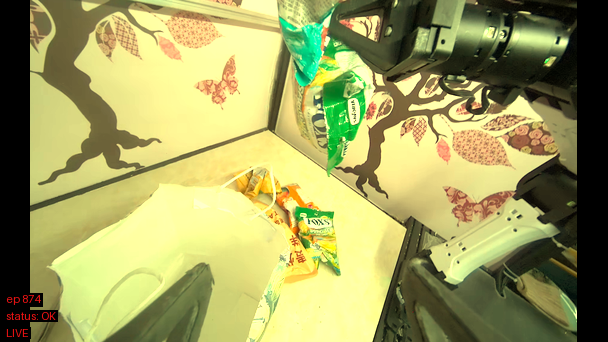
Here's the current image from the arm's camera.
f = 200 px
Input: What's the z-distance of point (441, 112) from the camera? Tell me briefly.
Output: I'd estimate 59.5 centimetres.
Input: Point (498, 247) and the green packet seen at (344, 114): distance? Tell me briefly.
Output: The distance is about 40.2 centimetres.
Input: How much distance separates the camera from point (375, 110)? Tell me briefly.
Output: Depth: 70.4 centimetres.
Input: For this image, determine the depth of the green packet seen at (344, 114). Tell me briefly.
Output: That's 17.4 centimetres.
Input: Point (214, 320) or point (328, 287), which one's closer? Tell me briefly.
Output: Looks like point (214, 320).
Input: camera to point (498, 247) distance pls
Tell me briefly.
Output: Roughly 35.8 centimetres.
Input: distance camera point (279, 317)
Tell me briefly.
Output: 42.4 centimetres from the camera.
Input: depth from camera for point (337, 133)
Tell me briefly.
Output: Roughly 18.0 centimetres.
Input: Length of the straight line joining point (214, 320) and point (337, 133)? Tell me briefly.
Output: ~41.1 centimetres
